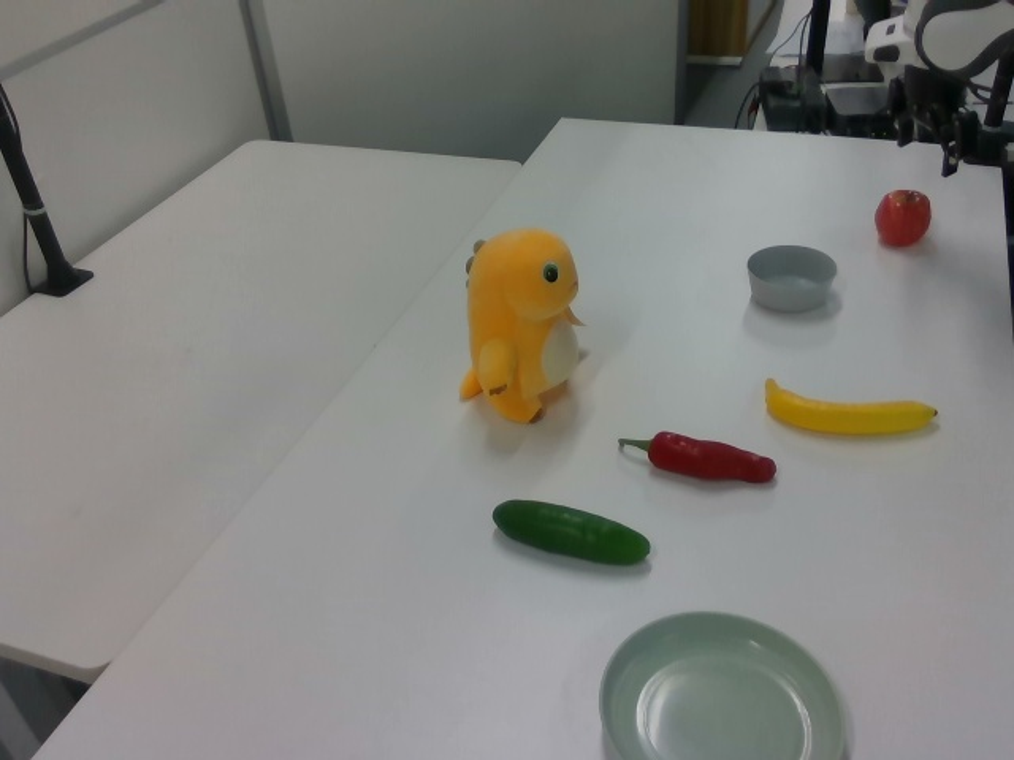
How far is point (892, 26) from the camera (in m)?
1.25
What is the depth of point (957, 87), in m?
1.25
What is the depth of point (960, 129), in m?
1.26
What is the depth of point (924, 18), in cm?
109.9
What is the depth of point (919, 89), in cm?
125.9
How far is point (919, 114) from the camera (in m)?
1.32
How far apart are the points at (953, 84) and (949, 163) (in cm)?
11.6
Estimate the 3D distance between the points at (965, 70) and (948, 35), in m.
0.05
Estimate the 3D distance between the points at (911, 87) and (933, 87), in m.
0.03
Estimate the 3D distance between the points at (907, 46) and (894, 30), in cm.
3.5
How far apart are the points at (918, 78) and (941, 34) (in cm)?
18.2
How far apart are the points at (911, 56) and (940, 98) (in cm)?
7.5
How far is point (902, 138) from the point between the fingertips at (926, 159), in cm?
4.7
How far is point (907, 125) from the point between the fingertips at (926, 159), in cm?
5.5
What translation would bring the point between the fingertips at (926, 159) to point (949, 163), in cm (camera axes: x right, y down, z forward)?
1.0, 1.8, -5.2
